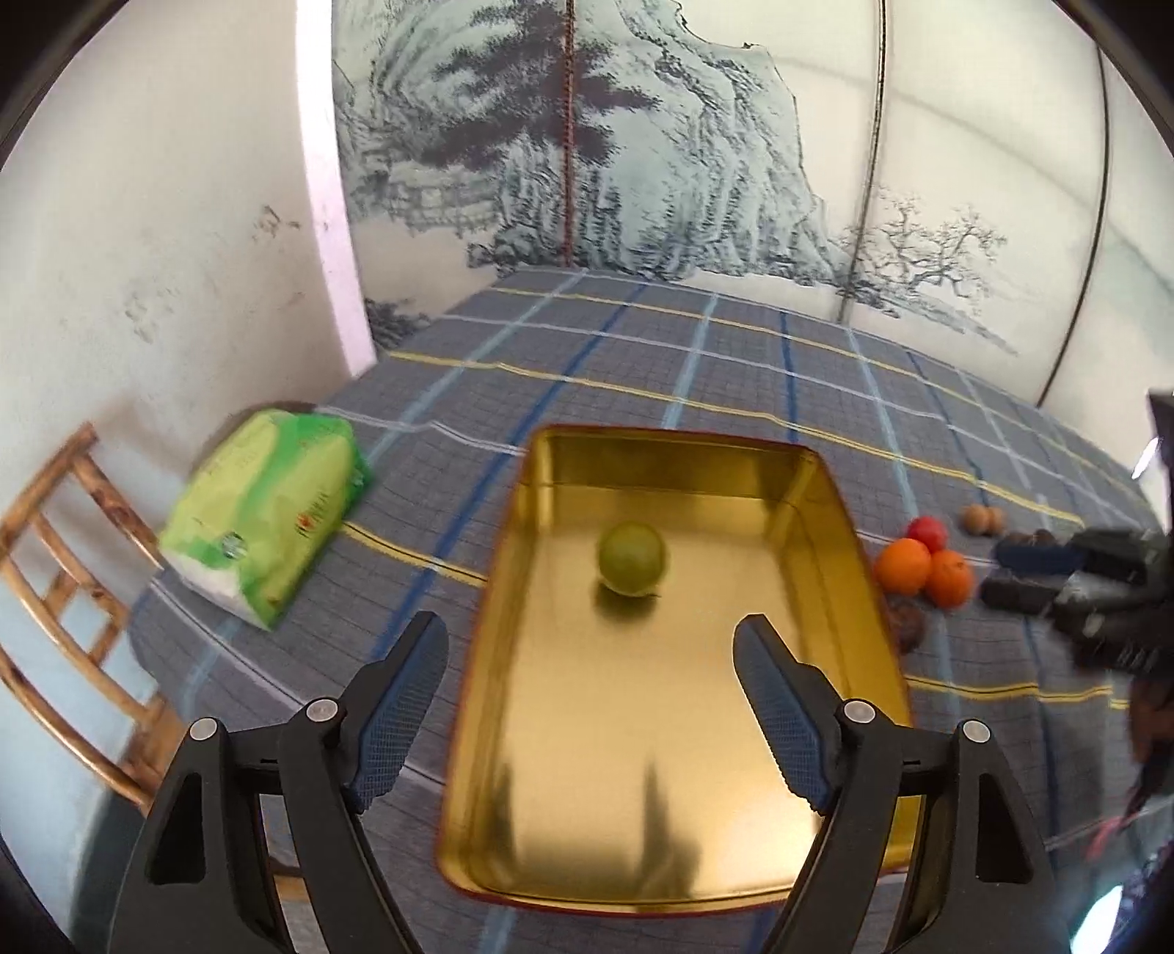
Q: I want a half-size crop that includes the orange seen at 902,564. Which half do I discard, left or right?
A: left
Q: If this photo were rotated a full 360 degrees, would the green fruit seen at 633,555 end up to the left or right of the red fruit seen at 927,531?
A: left
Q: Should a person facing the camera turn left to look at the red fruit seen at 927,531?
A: yes
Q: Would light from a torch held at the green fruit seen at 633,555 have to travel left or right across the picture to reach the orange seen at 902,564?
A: right
